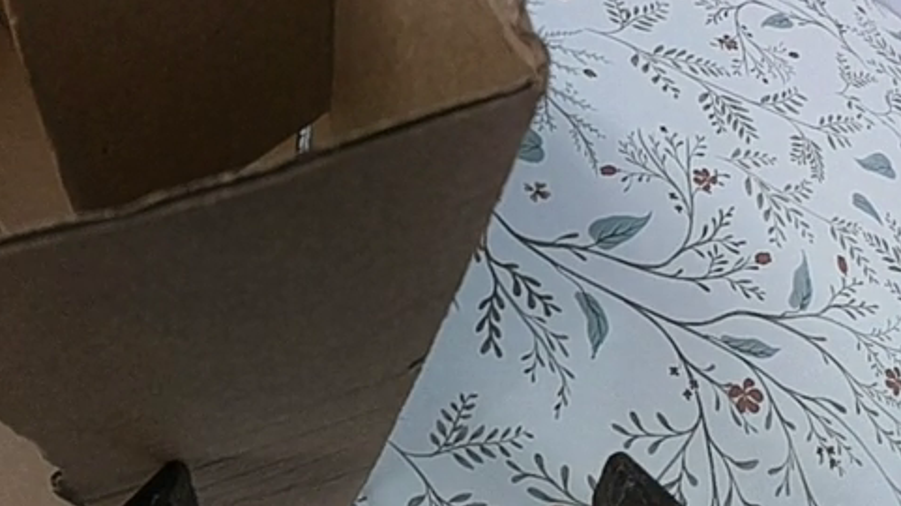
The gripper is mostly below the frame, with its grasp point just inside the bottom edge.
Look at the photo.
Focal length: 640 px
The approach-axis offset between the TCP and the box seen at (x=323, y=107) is 5.5 cm.
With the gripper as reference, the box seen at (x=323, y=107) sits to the left.
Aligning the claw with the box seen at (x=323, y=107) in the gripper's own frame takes 1.3 cm left and 4.5 cm up.
